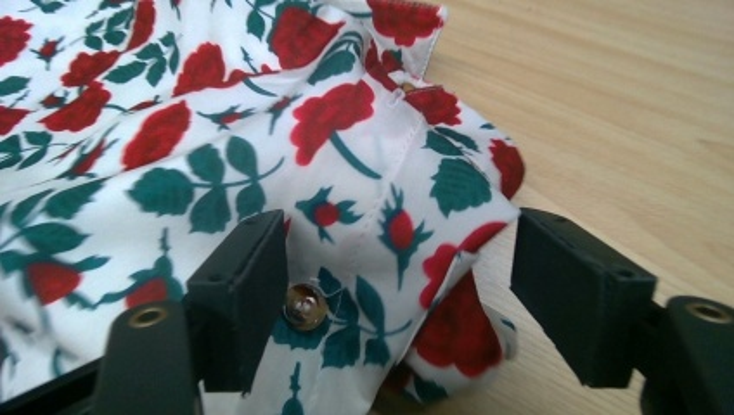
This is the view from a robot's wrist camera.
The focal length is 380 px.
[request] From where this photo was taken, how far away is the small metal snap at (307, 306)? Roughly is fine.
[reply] The small metal snap at (307, 306) sits about 0.11 m away.
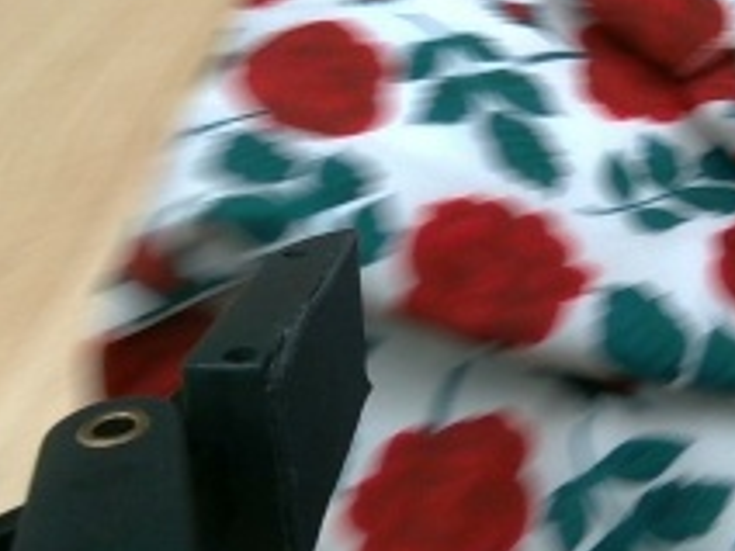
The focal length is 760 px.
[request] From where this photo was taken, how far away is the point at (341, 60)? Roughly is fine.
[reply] The point at (341, 60) sits about 0.16 m away.
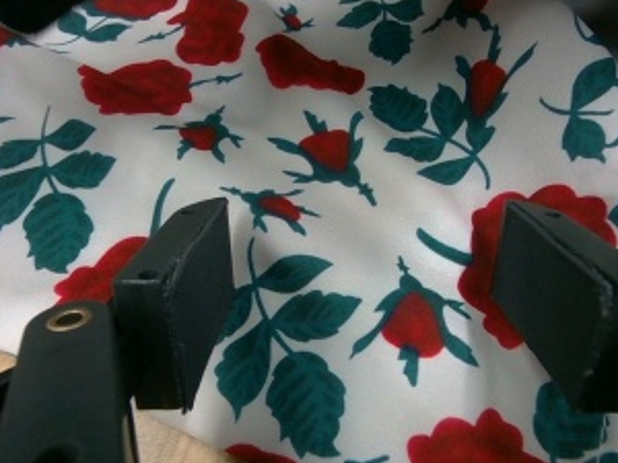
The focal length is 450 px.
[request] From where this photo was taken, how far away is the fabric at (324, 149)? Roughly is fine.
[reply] The fabric at (324, 149) sits about 0.14 m away.
